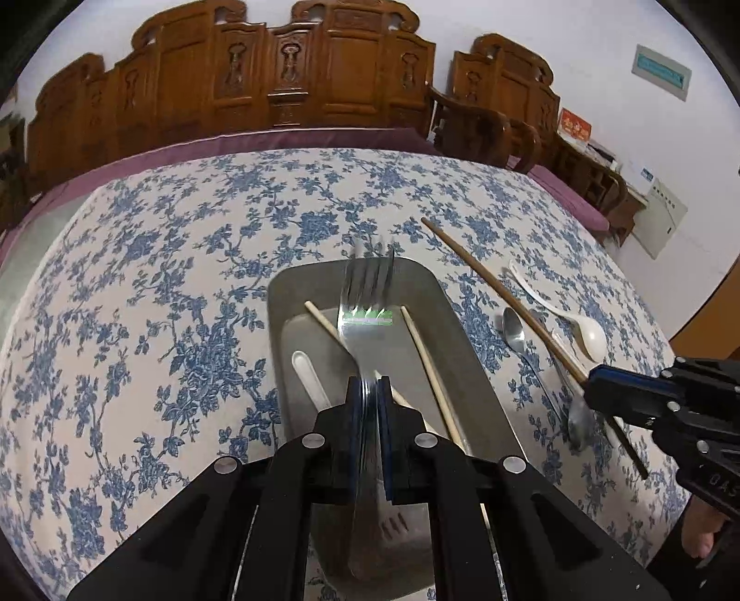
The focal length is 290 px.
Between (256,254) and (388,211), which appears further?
(388,211)

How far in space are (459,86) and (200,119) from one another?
1.123 meters

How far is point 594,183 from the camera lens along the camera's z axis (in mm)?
962

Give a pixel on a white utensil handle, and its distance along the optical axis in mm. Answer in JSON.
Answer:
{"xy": [310, 375], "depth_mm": 199}

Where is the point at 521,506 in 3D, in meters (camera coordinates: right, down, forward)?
(0.034, 0.044, 0.047)

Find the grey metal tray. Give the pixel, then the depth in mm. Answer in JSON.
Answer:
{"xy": [467, 352], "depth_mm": 186}

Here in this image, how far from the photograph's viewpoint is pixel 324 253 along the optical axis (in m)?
0.290

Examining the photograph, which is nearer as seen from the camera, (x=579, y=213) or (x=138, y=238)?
(x=138, y=238)

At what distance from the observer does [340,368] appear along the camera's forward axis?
20.8 centimetres

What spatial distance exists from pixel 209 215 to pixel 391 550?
1.292 ft

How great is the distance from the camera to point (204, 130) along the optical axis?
81.3 centimetres

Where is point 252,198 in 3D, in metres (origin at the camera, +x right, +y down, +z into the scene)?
(-0.160, -0.159, 0.343)

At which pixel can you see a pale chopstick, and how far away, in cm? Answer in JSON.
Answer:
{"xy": [428, 365], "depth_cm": 21.5}

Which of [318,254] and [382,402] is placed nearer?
[382,402]

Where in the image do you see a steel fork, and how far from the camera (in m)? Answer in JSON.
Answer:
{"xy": [366, 296], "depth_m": 0.224}

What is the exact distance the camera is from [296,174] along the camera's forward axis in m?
0.400

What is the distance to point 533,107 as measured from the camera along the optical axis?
1015mm

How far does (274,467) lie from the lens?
0.067 metres

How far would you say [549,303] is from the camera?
30.0 cm

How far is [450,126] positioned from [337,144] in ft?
1.361

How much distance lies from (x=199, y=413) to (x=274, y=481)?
5.84 inches
